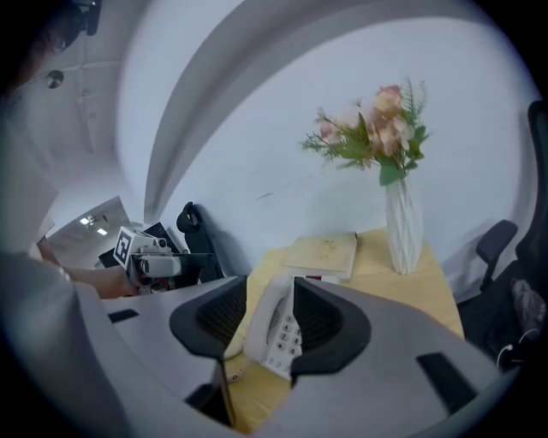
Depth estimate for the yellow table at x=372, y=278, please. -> 0.247 metres
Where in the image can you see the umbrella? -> I can't spot any umbrella.
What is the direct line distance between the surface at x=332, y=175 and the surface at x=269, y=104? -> 0.306 metres
